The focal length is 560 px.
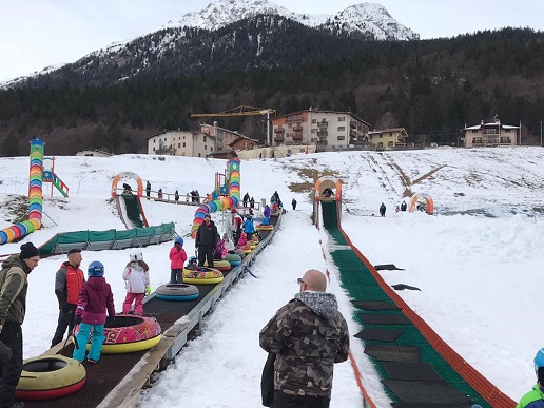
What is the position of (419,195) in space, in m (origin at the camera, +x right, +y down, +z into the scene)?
(11.33, -0.58, 45.01)

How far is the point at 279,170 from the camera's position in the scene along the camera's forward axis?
6238 centimetres

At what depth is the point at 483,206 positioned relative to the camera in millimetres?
44997

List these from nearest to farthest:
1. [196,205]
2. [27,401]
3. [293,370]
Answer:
[293,370]
[27,401]
[196,205]

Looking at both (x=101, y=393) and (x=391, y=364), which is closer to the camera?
(x=101, y=393)

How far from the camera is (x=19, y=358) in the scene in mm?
5532

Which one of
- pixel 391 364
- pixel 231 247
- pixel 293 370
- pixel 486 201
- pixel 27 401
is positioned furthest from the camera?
pixel 486 201

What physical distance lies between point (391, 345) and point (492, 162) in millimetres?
60531

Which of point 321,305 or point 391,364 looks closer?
point 321,305

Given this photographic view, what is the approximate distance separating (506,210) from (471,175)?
19.3 metres

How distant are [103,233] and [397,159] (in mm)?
51207

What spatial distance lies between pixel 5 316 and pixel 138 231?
19026mm

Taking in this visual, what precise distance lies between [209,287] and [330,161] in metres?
54.4

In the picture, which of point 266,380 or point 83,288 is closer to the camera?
point 266,380

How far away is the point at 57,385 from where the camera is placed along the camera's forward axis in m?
5.89

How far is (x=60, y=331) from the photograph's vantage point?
26.5ft

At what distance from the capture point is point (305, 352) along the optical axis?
3.88m

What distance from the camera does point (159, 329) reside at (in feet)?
26.6

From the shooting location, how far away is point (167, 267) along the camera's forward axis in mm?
17995

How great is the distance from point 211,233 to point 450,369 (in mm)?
7724

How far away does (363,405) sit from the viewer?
648cm

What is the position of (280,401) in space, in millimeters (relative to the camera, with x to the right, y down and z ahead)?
(63, 1387, 3881)

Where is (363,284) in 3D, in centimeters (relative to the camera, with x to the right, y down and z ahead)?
(244, 218, 1533)
